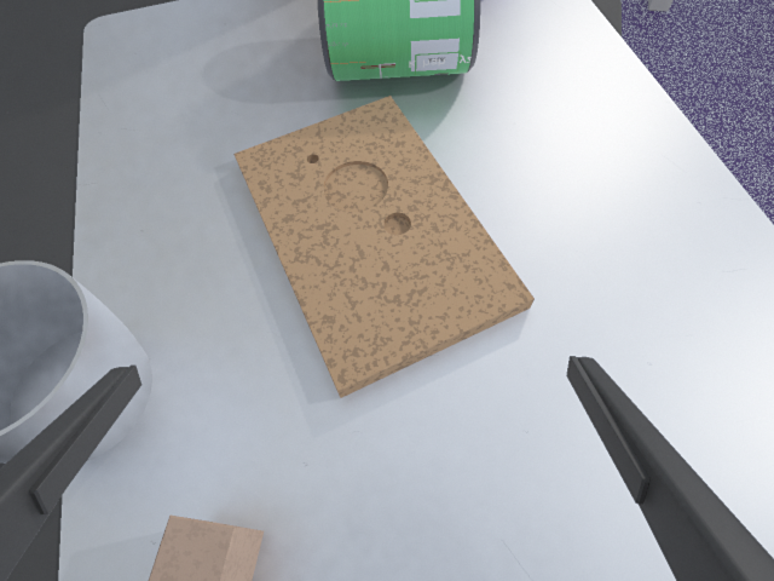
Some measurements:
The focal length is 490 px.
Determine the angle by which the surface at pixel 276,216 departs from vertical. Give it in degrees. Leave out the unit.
90
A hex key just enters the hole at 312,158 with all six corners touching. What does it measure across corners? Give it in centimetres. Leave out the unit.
0.9
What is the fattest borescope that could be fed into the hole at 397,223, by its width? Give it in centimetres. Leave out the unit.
1.7
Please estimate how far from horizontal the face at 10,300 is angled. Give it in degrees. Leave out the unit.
88
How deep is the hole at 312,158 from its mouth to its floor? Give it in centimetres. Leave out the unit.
0.5
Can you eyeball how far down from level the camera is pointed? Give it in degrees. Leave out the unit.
62
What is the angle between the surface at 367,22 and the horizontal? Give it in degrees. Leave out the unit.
55
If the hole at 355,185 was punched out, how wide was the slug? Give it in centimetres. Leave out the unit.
4.3
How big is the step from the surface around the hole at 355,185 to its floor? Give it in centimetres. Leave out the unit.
0.3
